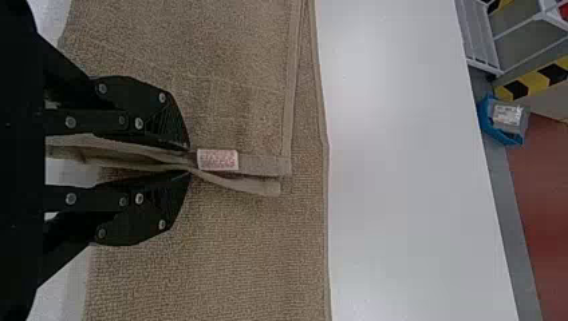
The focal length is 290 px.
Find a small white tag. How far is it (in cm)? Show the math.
Pixel: (216, 159)
Edges: (197, 160), (237, 160)
Size in pixels = 237 - 197 = 40 px
Actual size ≈ 2.7 cm
Distance from the camera = focal length * actual size / size in pixels = 290 * 2.7 / 40 = 19.6 cm
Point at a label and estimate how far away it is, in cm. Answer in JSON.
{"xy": [508, 114], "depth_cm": 168.8}
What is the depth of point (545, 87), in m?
1.712
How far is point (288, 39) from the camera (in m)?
0.268
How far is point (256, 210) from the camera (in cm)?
22.0
